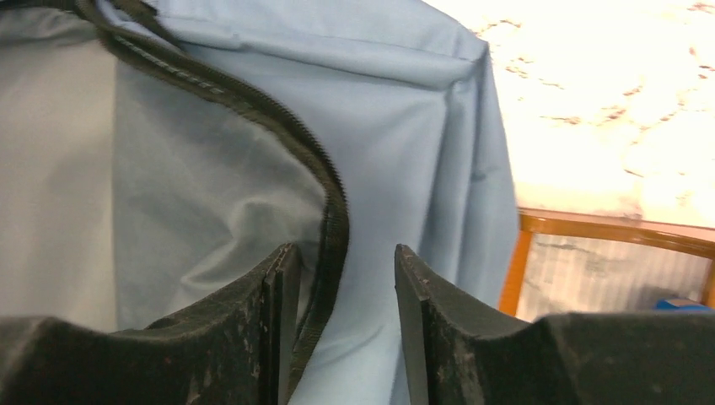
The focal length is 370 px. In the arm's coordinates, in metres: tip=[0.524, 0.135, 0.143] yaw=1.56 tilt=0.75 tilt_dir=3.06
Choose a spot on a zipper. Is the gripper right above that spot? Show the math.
Zipper: pixel (333, 194)
Spot straight below the gripper: (344, 229)
Gap right in the image ≈ -0.006 m
Gap up in the image ≈ 0.019 m
Image right, in the arm's axes = (cos(yaw), sin(yaw)) = (cos(1.56), sin(1.56)) = (0.011, 1.000)
Image up, in the arm's axes = (-sin(yaw), cos(yaw)) = (-1.000, 0.011)
Move = gap right × image right + gap up × image up = -0.006 × (0.011, 1.000) + 0.019 × (-1.000, 0.011) = (-0.019, -0.006) m
Target = tip + move = (0.524, 0.135) + (-0.019, -0.006) = (0.505, 0.129) m
Distance to move = √((-0.019)² + (-0.006)²) = 0.01992 m
Lined up (within 0.02 m)? 0.01992 < 0.02, so yes
